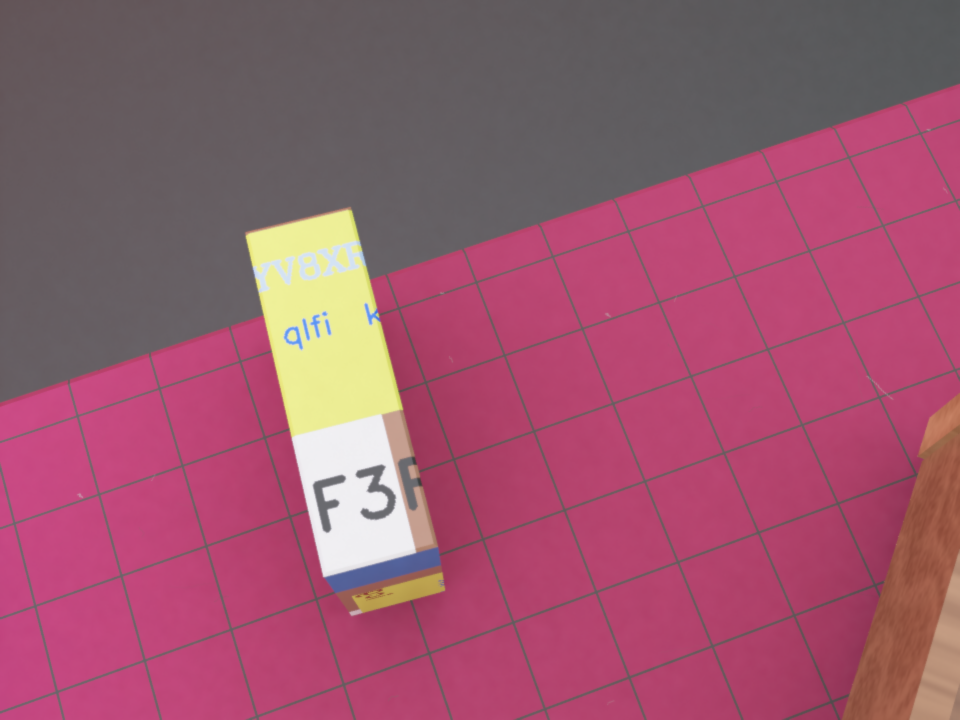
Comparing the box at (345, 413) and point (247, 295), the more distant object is point (247, 295).
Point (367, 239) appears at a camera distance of 1.413 m.
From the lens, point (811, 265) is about 0.393 m away.
